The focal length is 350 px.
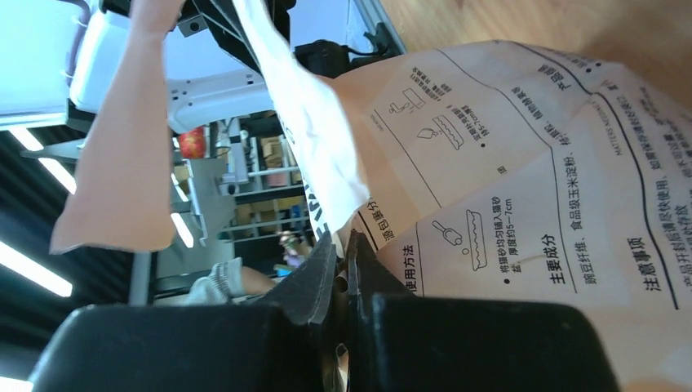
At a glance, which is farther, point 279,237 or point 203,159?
point 279,237

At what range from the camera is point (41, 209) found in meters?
3.005

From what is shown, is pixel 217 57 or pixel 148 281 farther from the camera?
pixel 148 281

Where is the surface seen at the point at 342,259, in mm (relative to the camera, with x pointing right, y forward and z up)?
(0, 115, -21)

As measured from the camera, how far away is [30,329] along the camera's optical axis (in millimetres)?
2857

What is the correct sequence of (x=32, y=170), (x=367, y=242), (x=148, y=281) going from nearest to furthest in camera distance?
(x=367, y=242) < (x=32, y=170) < (x=148, y=281)

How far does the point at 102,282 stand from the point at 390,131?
14.757 ft

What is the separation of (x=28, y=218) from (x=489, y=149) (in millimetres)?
3822

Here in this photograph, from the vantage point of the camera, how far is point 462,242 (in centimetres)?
12.6

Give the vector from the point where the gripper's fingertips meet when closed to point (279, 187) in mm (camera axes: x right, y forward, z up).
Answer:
(-826, 4487, 106)

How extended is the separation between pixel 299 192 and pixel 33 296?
283.2cm

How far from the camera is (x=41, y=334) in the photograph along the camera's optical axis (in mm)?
2944

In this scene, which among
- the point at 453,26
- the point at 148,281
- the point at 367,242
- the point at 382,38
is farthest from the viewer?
the point at 148,281

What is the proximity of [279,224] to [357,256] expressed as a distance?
4683 millimetres

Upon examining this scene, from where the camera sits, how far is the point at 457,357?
0.031 meters

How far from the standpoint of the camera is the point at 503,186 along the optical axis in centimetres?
13.1

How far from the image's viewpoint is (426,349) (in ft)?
0.103

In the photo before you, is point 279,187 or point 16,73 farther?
point 279,187

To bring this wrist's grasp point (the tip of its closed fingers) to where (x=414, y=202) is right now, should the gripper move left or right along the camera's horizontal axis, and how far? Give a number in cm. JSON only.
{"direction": "right", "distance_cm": 3.5}

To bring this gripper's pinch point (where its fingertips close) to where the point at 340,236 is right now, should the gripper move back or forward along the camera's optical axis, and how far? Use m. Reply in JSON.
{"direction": "back", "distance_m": 0.029}

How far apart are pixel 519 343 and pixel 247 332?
0.025 meters

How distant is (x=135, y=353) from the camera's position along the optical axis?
0.032 metres

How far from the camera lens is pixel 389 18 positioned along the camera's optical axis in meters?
0.537

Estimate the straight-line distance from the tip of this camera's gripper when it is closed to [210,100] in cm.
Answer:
38.9

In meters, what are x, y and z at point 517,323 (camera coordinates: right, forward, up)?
(0.017, 0.033, -0.012)

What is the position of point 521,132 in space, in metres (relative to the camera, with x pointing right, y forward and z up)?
(0.071, 0.139, 0.025)

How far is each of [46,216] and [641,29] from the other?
13.099 feet
